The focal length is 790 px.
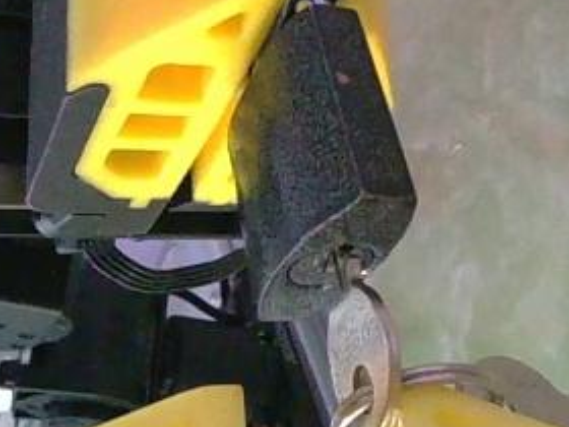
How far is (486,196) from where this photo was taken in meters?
0.326

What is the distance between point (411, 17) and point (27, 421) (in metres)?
0.293

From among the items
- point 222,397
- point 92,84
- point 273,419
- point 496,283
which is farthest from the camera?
point 273,419

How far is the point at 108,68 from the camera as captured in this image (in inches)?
4.28

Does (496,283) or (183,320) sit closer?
(496,283)

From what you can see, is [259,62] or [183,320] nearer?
[259,62]

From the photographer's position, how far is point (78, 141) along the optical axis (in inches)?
4.85

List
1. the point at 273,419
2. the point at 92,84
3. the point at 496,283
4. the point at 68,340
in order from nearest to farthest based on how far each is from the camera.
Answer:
the point at 92,84
the point at 496,283
the point at 68,340
the point at 273,419

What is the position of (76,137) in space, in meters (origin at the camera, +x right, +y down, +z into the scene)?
(-0.032, -0.012, 0.122)

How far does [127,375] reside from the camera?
0.417m

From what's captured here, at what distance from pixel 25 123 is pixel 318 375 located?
0.299 meters

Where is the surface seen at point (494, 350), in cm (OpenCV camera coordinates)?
(7.9, 5.1, 30.4)

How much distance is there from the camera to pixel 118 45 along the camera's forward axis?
10.7 centimetres

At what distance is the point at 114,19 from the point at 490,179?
24.3 cm

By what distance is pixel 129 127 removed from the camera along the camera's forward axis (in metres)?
0.124

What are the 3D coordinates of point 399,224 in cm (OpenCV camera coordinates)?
(1.3, 0.1, 9.0)

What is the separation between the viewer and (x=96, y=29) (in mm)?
108

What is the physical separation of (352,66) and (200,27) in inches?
0.94

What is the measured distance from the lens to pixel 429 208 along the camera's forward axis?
36.5 cm

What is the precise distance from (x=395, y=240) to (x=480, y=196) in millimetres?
248

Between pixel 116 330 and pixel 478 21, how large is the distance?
0.782 feet

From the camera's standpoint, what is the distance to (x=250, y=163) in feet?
0.356
